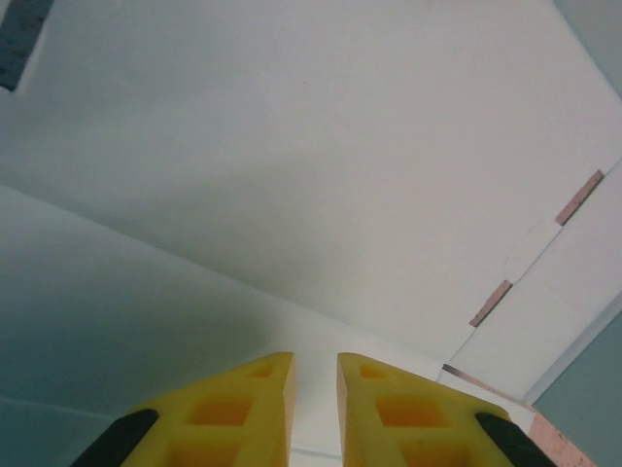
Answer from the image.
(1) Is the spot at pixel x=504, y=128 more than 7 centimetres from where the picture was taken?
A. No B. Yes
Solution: B. Yes
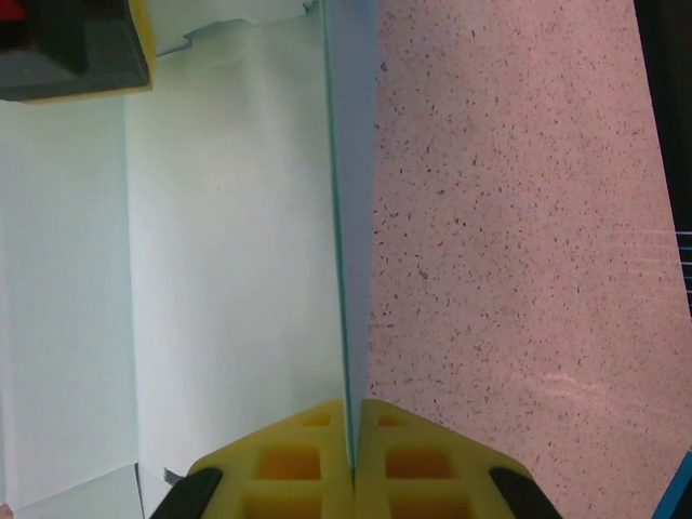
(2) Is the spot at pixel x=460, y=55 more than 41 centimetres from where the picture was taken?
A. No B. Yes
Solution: A. No
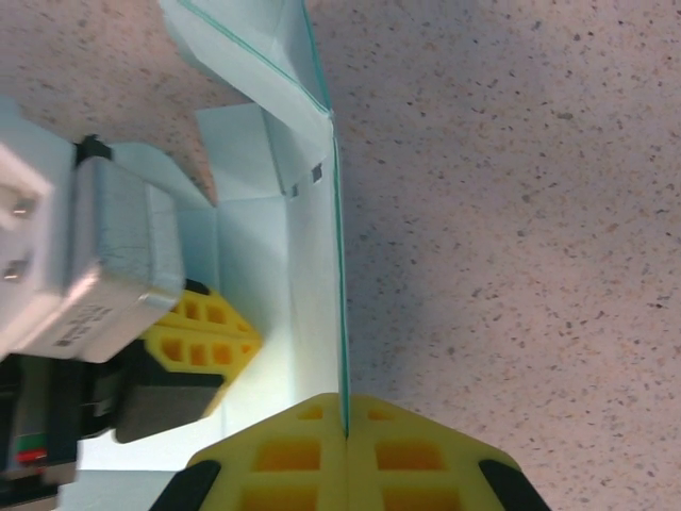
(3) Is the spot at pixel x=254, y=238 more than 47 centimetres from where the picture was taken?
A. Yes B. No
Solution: B. No
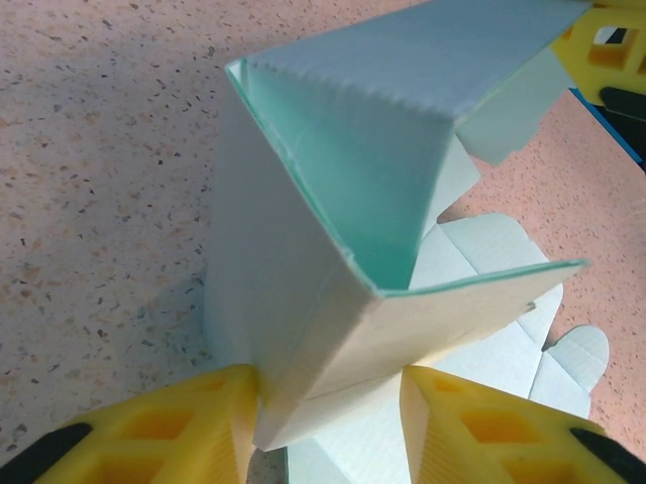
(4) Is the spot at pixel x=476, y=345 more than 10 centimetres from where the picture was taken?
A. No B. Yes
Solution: B. Yes
